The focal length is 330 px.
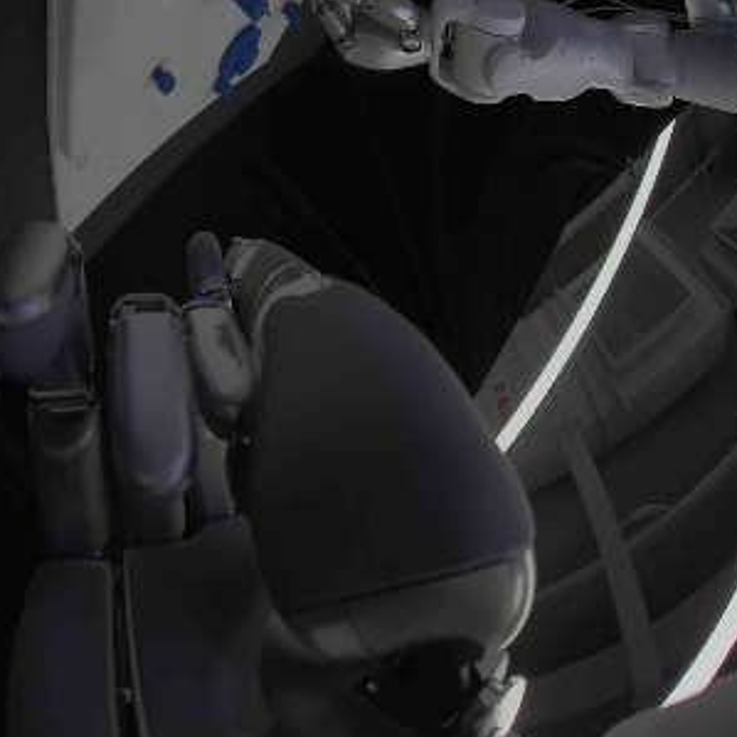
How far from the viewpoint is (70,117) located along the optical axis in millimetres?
103

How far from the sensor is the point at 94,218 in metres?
0.242

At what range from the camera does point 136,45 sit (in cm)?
11.8

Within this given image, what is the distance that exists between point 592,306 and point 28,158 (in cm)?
210.6

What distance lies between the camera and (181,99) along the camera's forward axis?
24.2 cm

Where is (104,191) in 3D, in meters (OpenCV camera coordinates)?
(-0.239, -0.128, 0.222)

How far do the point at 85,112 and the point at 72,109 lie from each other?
0.046 feet

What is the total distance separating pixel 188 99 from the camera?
0.260m

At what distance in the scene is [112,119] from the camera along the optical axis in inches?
5.80

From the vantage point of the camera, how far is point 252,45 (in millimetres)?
275

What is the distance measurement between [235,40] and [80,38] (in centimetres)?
23.3

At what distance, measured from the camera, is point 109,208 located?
0.867 ft

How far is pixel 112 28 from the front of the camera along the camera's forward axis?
0.090 meters

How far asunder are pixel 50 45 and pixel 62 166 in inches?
3.47

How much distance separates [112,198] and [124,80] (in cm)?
16.9

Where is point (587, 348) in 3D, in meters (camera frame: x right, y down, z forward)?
(1.553, -0.063, 2.146)

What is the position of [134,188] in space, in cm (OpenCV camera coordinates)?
(-26.9, -16.6, 30.0)
